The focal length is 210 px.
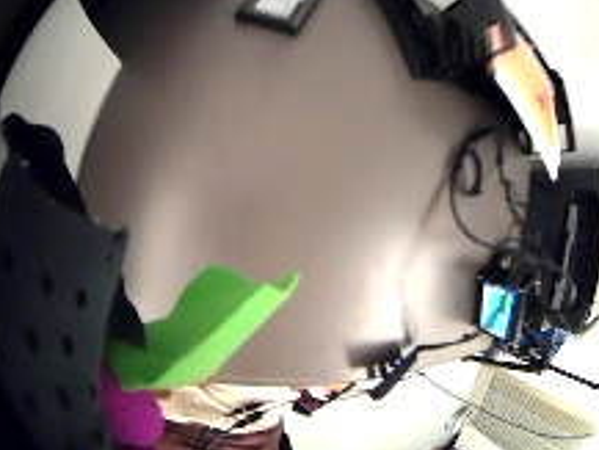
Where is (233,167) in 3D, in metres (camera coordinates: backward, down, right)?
(-0.207, -0.058, -0.068)

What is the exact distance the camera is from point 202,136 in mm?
199

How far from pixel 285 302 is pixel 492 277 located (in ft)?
1.22

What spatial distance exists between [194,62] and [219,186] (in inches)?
5.90

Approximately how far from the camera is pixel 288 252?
22.6cm

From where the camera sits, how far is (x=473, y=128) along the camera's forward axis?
25.6 cm

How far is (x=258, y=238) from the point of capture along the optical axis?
21.8 centimetres

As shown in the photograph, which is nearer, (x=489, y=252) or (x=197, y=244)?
(x=197, y=244)

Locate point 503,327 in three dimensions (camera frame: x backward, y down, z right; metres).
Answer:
(-0.226, 0.189, 0.346)

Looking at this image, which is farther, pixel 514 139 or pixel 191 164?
pixel 514 139

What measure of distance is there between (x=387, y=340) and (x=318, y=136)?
11.62 inches

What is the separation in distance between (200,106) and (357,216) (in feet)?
0.70

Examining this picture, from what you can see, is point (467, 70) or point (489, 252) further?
point (489, 252)

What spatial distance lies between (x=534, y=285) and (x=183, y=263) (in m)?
0.51

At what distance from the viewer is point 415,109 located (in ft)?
0.77

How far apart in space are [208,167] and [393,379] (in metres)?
0.35

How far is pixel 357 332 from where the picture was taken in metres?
0.25

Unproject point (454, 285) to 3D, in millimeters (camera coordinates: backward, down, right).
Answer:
(-279, 106, 254)

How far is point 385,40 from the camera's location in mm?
218

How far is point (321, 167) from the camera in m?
0.22

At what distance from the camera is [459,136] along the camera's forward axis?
25.2cm
